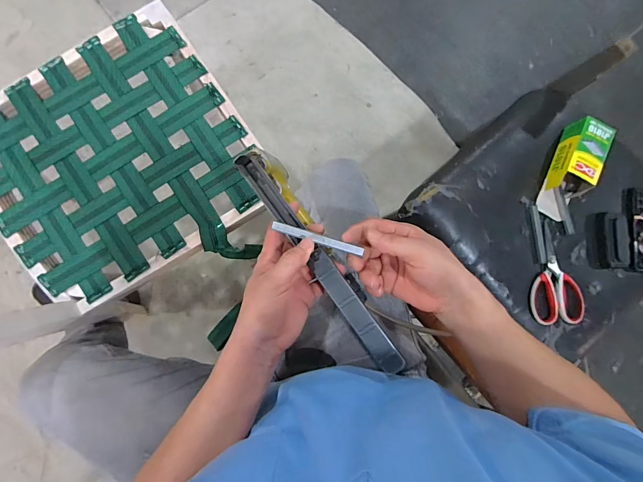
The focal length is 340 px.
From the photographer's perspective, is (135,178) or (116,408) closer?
(116,408)

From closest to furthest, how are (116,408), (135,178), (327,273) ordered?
(327,273)
(116,408)
(135,178)

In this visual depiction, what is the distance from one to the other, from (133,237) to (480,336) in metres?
0.575

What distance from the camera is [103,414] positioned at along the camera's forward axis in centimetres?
48.2

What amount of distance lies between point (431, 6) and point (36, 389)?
1.476 meters

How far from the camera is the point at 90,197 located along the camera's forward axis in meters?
0.601

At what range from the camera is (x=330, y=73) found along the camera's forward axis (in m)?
1.142

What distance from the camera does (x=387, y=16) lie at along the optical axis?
3.788 ft

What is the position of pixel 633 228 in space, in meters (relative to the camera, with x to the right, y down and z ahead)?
(0.602, -0.024, 0.661)

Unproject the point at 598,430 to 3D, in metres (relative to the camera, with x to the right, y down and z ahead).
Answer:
(0.232, 0.159, 0.287)

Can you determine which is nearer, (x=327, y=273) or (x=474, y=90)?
(x=327, y=273)

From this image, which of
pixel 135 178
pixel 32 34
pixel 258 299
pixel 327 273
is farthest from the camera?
pixel 32 34

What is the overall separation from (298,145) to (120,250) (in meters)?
0.666

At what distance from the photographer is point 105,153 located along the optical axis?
0.612m

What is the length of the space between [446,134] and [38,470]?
1.521m

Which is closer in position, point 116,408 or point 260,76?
point 116,408

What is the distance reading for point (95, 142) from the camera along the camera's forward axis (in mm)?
613

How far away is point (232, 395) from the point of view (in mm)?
355

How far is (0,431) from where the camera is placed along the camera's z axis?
0.916 metres

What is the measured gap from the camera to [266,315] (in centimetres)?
35.1

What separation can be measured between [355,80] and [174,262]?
2.900ft

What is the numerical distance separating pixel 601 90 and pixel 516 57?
32.1 centimetres

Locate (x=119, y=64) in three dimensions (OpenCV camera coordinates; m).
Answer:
(-0.384, -0.335, 0.632)
